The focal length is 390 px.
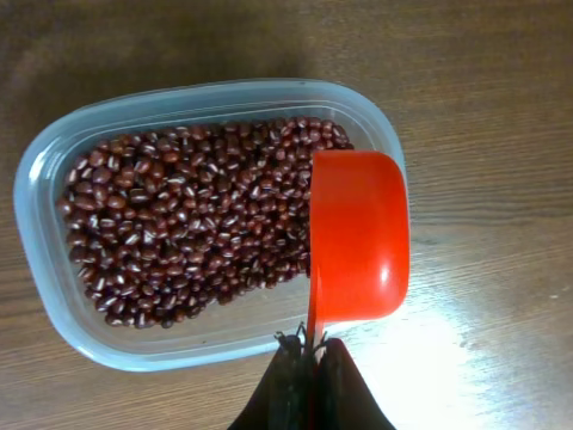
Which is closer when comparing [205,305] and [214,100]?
[214,100]

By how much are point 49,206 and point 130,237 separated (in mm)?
34

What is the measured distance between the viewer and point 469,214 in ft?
0.856

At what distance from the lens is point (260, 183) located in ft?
0.640

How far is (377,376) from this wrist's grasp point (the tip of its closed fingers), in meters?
0.211

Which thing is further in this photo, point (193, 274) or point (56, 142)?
point (193, 274)

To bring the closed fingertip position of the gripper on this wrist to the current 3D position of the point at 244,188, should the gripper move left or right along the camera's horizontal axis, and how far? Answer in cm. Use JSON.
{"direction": "left", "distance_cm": 2.8}

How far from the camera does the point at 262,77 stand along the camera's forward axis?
227mm

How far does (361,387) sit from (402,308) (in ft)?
0.715

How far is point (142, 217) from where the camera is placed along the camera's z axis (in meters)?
0.181

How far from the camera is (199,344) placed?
0.592 feet

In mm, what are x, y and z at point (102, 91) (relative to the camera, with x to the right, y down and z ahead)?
(-100, -68, 220)

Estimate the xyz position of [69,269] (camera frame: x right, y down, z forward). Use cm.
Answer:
(-9.1, 2.3, 17.2)

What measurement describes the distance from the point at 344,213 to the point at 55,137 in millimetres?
117

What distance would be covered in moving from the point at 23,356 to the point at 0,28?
0.185 metres

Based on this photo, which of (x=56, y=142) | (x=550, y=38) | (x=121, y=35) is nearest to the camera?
(x=56, y=142)

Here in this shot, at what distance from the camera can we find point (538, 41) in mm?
241

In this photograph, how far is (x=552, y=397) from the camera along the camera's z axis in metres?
0.304

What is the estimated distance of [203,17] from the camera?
218mm

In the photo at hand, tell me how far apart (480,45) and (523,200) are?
11.1 cm

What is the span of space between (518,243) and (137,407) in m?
0.288

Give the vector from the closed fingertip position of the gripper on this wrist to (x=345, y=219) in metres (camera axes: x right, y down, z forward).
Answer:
(0.009, -0.033, 0.016)

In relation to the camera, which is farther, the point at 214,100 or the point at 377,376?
the point at 377,376

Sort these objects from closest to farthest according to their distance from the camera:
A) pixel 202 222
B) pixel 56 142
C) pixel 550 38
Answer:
1. pixel 56 142
2. pixel 202 222
3. pixel 550 38

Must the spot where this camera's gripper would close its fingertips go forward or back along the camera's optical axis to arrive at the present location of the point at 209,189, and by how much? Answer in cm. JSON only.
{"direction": "forward", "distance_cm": 9.4}

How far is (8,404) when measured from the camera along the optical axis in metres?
0.251

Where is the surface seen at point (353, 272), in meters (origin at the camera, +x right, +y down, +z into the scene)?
(0.019, 0.016, 0.109)
